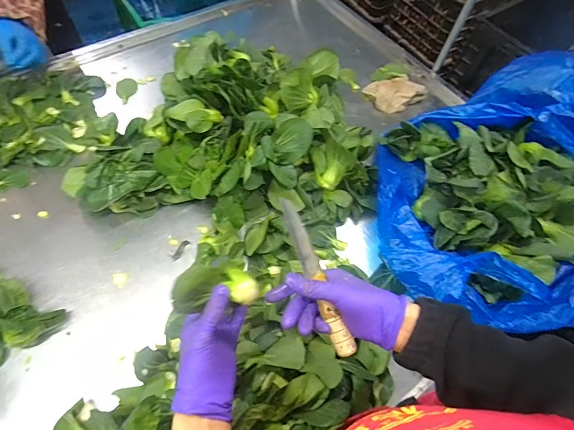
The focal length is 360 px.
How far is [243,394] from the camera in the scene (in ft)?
1.66

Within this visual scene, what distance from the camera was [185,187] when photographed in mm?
699

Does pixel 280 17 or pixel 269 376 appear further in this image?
pixel 280 17

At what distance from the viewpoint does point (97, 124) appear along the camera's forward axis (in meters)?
0.76

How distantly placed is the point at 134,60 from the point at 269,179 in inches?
20.85

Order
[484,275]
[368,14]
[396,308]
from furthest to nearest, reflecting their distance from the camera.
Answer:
[368,14]
[484,275]
[396,308]

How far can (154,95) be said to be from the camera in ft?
2.89

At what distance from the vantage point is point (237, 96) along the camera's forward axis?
0.64m

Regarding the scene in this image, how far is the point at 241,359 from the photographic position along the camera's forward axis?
532 millimetres

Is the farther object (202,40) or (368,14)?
(368,14)

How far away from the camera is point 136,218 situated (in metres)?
0.72

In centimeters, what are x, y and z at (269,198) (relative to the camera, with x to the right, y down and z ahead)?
(-3.4, -3.3, 71.3)

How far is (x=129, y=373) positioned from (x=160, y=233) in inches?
9.68

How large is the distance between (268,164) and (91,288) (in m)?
0.38

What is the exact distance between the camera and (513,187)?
0.68 metres

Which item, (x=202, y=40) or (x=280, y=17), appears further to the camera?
(x=280, y=17)

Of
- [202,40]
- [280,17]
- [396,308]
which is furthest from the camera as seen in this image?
[280,17]

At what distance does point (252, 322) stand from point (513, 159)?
22.70 inches

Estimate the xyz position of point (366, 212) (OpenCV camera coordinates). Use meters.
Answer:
(0.157, -0.005, 0.719)

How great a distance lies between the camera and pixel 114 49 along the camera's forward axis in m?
0.95

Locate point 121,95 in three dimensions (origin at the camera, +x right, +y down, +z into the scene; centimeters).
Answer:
(-40.2, -29.1, 88.0)

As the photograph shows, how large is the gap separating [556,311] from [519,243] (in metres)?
0.15

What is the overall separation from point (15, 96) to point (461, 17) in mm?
1011
